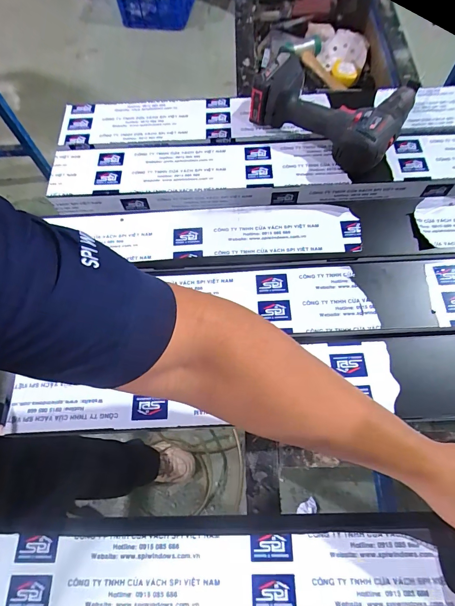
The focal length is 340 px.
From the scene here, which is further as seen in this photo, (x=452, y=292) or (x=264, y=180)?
(x=264, y=180)

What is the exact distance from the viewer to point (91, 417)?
1.359 feet

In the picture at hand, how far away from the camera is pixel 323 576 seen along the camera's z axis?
34.5 cm

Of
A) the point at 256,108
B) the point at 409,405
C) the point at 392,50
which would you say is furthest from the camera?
the point at 392,50

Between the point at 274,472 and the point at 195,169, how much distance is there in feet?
1.56

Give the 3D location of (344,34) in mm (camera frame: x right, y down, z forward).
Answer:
(294, -673, 858)

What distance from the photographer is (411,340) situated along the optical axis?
0.44 m

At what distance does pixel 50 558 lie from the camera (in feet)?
1.18

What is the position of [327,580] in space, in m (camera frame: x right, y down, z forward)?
(0.100, 0.279, 0.344)

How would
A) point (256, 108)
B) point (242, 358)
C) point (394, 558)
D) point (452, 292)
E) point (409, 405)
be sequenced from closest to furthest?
point (242, 358)
point (394, 558)
point (409, 405)
point (452, 292)
point (256, 108)

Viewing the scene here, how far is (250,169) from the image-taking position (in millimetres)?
566

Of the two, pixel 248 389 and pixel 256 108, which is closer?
pixel 248 389

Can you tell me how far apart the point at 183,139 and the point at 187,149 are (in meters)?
0.03

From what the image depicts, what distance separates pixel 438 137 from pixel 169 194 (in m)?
0.46

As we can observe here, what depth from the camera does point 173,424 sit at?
407 mm

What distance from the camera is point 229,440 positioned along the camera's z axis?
4.099 ft

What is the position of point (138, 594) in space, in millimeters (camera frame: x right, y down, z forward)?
(-90, 294, 345)

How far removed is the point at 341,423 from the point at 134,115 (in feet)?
2.04

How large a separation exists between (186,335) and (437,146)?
571mm

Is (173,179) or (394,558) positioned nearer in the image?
(394,558)

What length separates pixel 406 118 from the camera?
56.8 centimetres

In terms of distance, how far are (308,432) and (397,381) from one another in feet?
0.66

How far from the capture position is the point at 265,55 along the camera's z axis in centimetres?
92.7
